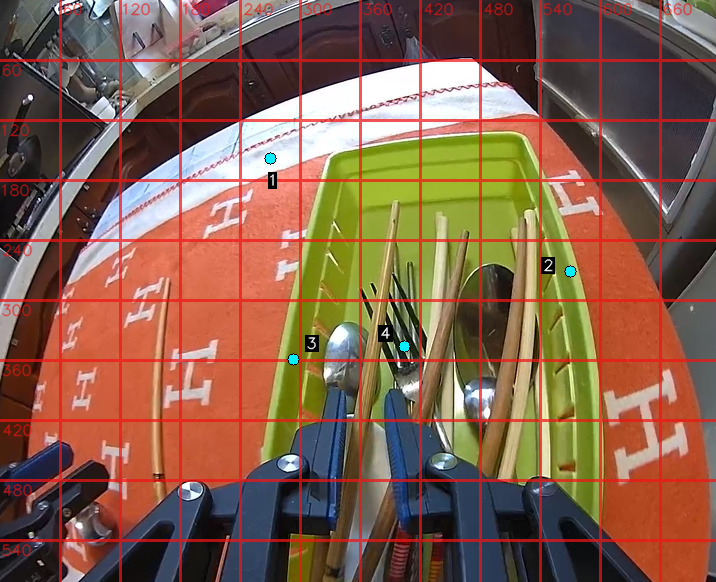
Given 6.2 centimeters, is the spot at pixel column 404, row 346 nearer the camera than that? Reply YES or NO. NO.
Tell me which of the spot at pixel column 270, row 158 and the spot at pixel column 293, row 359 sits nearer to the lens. spot at pixel column 293, row 359
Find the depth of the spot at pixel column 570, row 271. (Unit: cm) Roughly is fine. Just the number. 11
